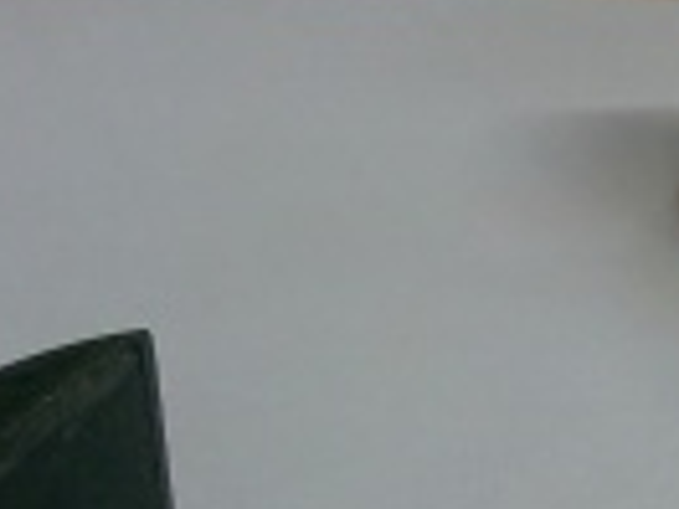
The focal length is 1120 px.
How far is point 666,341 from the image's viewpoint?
11.28 inches

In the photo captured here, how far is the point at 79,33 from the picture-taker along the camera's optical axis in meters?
0.368

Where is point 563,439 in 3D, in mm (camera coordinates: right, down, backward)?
(51, 42, -249)

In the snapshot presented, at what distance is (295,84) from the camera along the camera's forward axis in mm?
365

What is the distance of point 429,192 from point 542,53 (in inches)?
4.86

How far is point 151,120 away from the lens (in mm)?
332

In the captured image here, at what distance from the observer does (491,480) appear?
0.770 feet

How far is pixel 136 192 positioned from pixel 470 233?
8.7 cm

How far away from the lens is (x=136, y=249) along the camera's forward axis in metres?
0.282

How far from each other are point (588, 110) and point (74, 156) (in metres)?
0.175

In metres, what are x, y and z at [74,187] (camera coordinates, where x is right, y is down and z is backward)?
(-0.063, -0.016, -0.300)

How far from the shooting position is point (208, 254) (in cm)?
28.6

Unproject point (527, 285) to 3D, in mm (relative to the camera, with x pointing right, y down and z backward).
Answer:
(50, 8, -297)

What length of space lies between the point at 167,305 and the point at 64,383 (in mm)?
190

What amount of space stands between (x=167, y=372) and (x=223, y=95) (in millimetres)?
126

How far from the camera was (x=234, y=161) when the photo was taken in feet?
1.059

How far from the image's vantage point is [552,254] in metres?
0.312
